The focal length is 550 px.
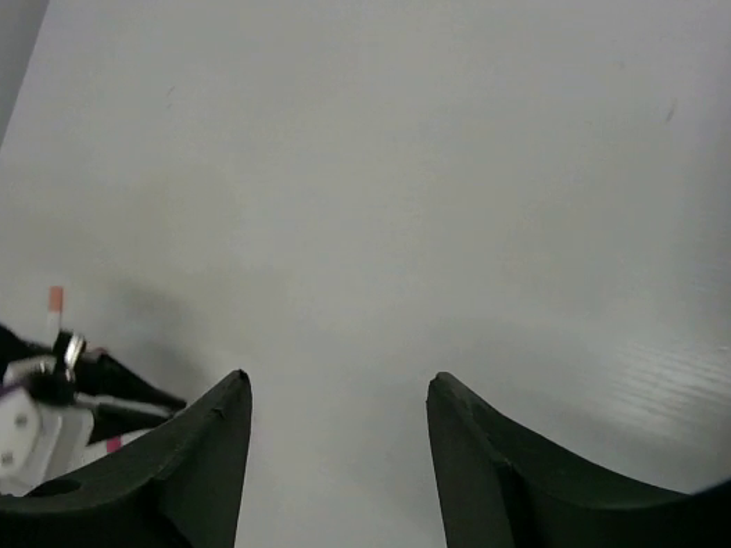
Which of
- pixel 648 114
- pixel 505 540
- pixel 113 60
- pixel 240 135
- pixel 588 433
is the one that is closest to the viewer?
pixel 505 540

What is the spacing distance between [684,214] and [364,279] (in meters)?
0.206

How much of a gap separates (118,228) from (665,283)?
51.1cm

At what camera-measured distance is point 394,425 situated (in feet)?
1.195

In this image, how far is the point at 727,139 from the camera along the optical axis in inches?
12.03

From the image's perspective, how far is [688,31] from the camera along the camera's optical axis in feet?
1.081

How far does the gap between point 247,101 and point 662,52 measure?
0.340 m

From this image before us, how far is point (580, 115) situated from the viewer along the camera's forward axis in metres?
0.351

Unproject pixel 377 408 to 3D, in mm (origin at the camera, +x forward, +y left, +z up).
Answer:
(374, -9, -93)

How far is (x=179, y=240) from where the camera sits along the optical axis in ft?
1.710

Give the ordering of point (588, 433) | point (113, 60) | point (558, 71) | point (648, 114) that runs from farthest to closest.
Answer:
point (113, 60) → point (558, 71) → point (648, 114) → point (588, 433)

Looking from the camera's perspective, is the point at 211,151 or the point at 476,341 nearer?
the point at 476,341

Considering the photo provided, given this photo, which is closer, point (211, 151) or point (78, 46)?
point (211, 151)

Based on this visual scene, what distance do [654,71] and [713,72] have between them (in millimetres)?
31

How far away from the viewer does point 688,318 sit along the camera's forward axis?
29.4cm

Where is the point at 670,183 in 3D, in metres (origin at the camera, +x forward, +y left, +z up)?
(0.315, -0.173, 0.051)

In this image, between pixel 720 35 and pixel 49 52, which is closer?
pixel 720 35

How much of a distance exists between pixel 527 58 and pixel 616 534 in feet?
1.251

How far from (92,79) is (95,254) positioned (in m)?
0.238

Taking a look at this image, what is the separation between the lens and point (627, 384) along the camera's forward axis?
11.85 inches

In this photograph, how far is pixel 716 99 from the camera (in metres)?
0.313

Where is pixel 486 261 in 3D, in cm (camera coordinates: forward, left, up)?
(35.9, -7.8, 0.8)

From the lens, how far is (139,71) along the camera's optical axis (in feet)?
2.042
